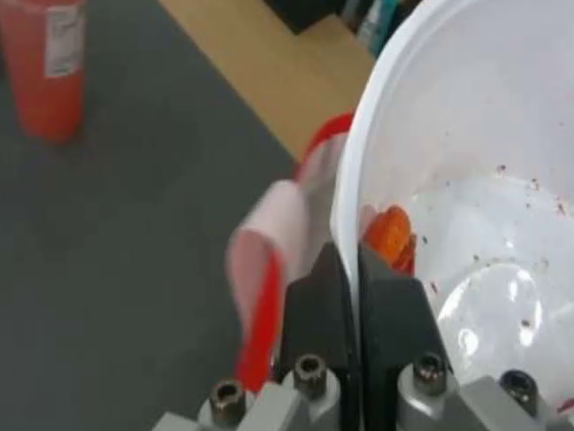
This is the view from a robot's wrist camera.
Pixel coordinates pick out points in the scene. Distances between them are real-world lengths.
Q: Give an estimate of the distance between pixel x=332, y=280 and pixel x=563, y=150.
A: 0.166 m
Q: Distance of pixel x=13, y=166 from the lens?
A: Maybe 0.437 m.
Q: Tell me how far into the scene pixel x=344, y=215 sits, measured from the camera.
A: About 0.126 m.
Q: Hey, which is nearer the camera, pixel x=417, y=48 or pixel x=332, y=280?
A: Closer: pixel x=332, y=280
Q: Distance of pixel x=13, y=166 relative to pixel x=417, y=48?
A: Best guess: 0.422 m.
Q: What is the distance between pixel x=386, y=243 and pixel x=370, y=119, measured point to point?
A: Roughly 0.057 m.
Q: Tell me the distance between the camera and pixel x=370, y=119.
A: Looks like 0.136 m.
